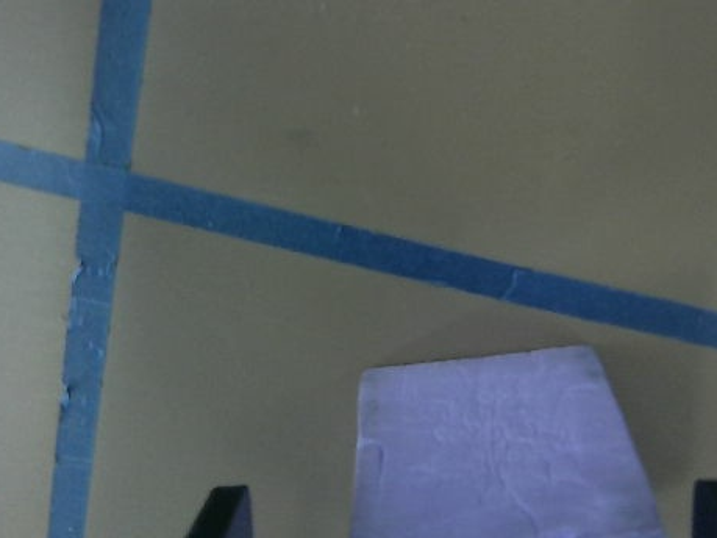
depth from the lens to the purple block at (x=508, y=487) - 5.4 inches
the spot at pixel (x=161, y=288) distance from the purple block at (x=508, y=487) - 3.8 inches
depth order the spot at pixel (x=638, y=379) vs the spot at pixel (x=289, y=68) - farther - The spot at pixel (x=638, y=379)
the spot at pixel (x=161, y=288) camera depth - 7.1 inches
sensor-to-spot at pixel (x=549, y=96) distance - 6.1 inches
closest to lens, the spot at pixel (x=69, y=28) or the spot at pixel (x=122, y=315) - The spot at pixel (x=69, y=28)
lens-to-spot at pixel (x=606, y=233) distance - 6.6 inches
